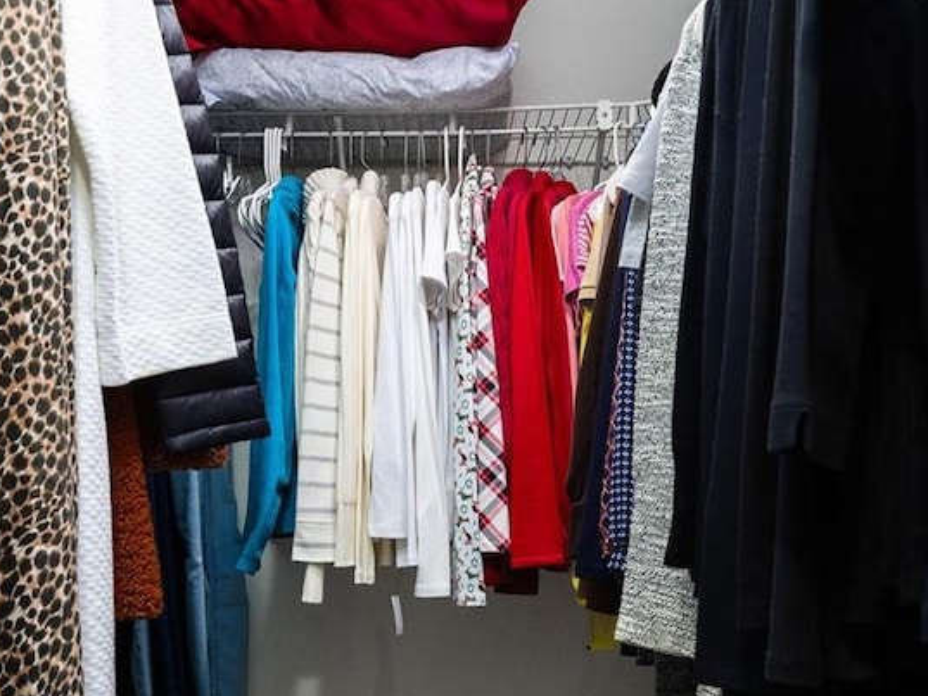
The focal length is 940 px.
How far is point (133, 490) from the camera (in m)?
0.995
